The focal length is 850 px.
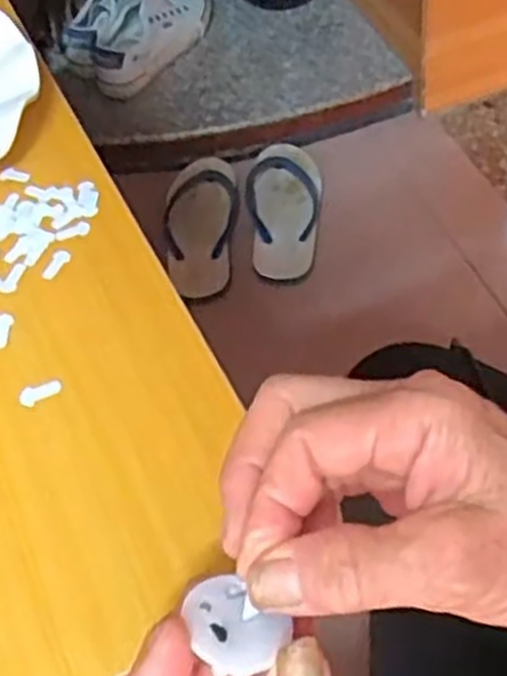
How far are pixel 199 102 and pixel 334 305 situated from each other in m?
0.384

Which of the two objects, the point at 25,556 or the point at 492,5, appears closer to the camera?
the point at 25,556

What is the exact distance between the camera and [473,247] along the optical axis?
106.2 centimetres

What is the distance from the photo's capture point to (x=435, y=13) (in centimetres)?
109.6

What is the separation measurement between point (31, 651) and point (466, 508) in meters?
0.158

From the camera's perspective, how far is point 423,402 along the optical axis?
0.835ft

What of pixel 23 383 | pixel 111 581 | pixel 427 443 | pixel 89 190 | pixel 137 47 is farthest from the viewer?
pixel 137 47

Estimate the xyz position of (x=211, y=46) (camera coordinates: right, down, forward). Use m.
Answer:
(-0.066, -0.462, 1.297)

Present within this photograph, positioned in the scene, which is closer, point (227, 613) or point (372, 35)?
point (227, 613)

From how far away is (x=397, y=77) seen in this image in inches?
46.63

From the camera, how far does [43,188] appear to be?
1.418 ft

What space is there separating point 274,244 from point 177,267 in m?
0.128

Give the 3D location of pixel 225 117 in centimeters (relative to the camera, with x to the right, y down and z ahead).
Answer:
(-3.9, -31.7, 118.3)

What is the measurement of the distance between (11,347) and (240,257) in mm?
715

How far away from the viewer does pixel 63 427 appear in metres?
0.356

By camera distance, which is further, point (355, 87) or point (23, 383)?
point (355, 87)

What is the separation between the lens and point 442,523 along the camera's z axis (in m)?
0.246

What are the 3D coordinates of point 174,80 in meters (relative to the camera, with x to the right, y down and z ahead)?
(-0.118, -0.385, 1.230)

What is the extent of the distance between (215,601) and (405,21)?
1.046 meters

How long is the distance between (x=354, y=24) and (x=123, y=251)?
39.70 inches

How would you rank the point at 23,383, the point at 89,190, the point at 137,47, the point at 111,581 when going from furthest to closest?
the point at 137,47, the point at 89,190, the point at 23,383, the point at 111,581

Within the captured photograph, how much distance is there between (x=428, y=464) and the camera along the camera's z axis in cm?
25.5

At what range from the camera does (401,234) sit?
3.551 feet
